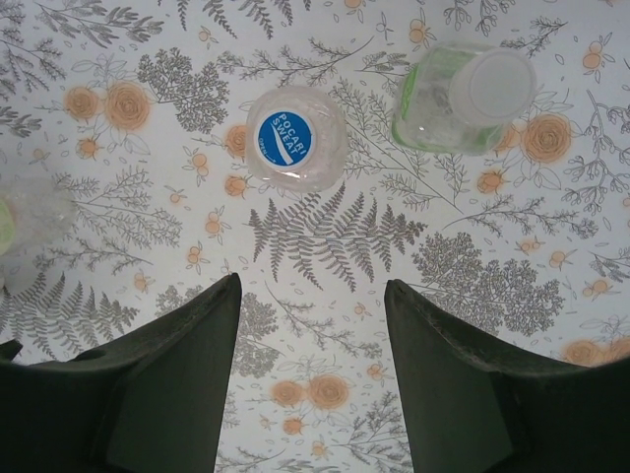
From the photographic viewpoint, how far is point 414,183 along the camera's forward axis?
1.099ft

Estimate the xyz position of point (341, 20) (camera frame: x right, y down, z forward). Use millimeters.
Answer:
(19, -173, 310)

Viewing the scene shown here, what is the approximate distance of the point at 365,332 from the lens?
0.369 meters

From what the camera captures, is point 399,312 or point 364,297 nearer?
point 399,312

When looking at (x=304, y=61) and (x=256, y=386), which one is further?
(x=256, y=386)

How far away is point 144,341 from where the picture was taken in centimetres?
8.4

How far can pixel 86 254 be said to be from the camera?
372 mm

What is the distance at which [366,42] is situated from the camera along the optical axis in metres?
0.313

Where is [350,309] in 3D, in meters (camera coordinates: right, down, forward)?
(0.032, 0.071, 0.365)

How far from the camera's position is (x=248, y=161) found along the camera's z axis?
0.341 metres

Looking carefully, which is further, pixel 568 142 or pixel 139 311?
pixel 139 311

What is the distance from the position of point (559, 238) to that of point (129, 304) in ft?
1.332

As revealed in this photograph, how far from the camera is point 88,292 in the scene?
1.251 ft

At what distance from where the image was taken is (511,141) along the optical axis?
1.054 ft

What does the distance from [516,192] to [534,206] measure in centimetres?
2.0

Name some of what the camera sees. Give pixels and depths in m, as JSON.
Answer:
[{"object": "green bottle", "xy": [463, 99], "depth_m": 0.172}, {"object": "colourless bottle", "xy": [293, 138], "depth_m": 0.177}]

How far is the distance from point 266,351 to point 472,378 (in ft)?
1.108

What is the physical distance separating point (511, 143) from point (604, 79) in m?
0.084
